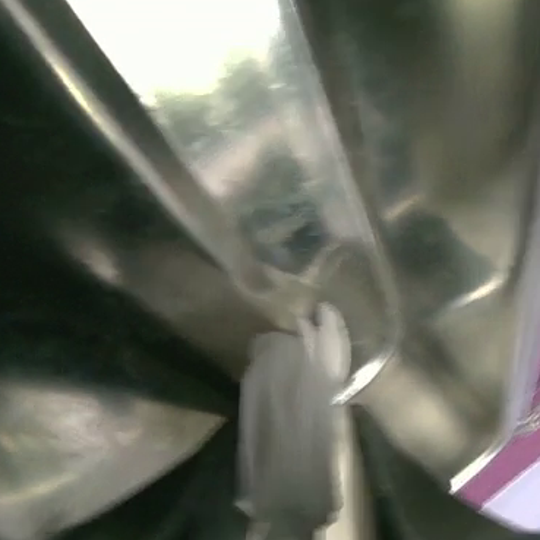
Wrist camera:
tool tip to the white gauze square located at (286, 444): 3 cm.
